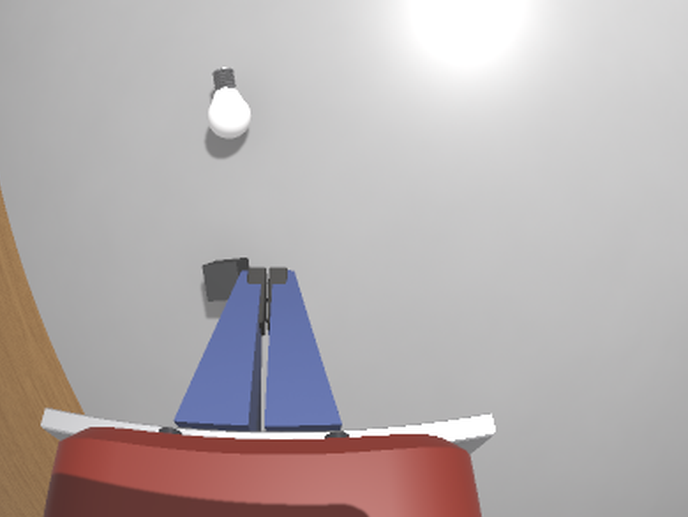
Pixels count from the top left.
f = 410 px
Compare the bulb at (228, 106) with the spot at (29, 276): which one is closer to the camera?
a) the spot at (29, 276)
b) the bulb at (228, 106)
b
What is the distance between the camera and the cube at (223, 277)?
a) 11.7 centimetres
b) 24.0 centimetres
b
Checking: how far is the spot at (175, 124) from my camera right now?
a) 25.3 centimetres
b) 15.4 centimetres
a
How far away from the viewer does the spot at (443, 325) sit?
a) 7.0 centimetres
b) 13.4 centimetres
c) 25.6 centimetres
c
